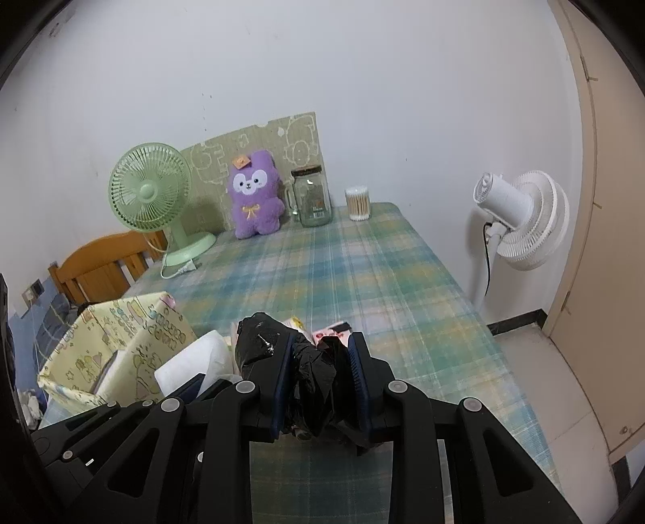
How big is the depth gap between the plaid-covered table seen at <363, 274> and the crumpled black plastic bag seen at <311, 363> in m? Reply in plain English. 0.280 m, approximately.
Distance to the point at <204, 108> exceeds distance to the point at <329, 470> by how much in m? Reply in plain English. 0.356 m more distance.
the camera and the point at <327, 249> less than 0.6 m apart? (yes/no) yes
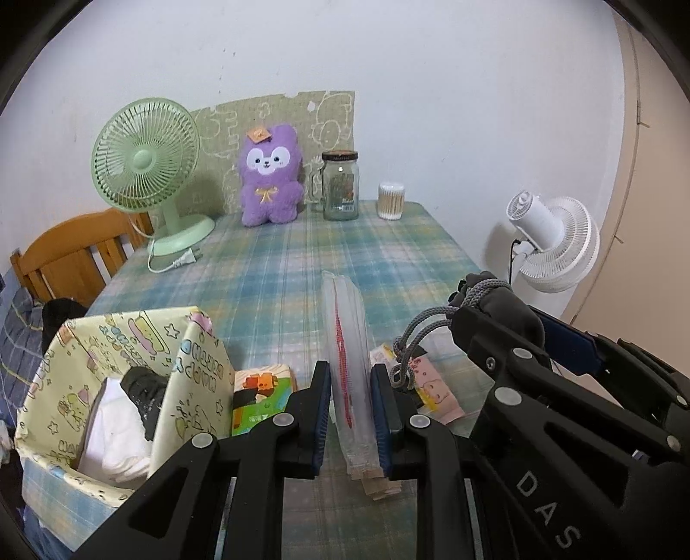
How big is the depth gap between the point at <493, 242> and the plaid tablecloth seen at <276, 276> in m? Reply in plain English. 0.365 m, approximately.
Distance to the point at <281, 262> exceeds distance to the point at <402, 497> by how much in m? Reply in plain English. 0.247 m more distance.
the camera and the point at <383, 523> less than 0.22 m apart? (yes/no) yes
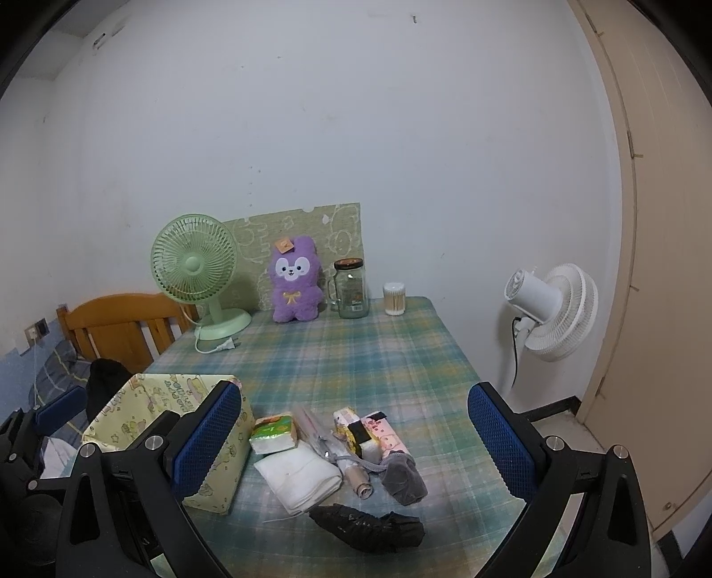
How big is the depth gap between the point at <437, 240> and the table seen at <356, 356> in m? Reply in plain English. 0.212 m, approximately.
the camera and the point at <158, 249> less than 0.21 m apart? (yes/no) no
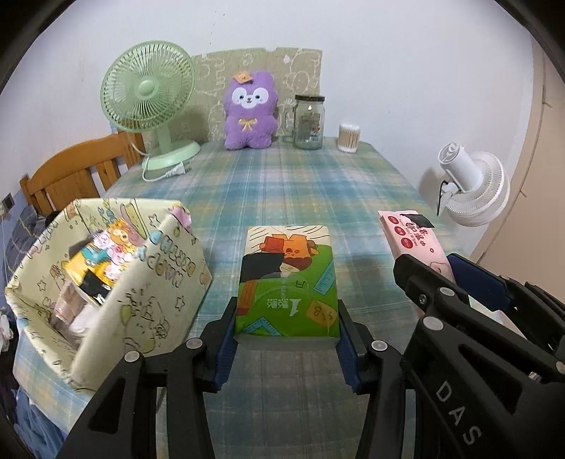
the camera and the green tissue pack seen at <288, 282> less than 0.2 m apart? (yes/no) yes
